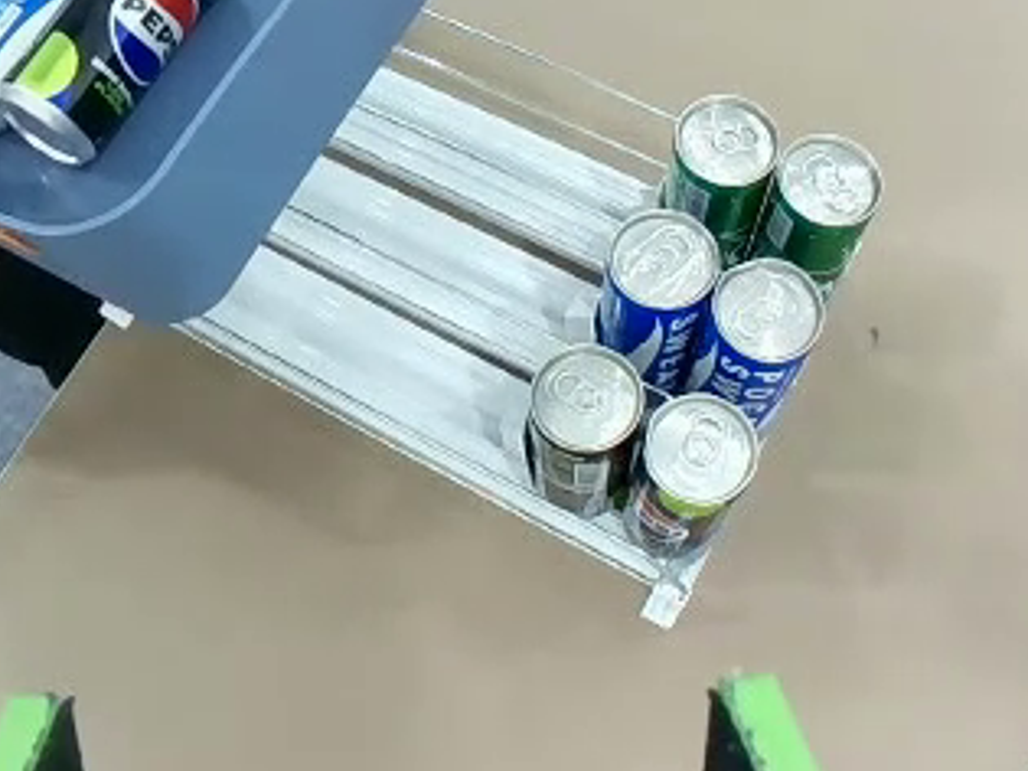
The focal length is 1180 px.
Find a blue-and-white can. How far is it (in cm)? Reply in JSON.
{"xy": [664, 253], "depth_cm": 52.6}
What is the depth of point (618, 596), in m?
0.606
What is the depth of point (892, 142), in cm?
69.7
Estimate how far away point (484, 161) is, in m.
0.712
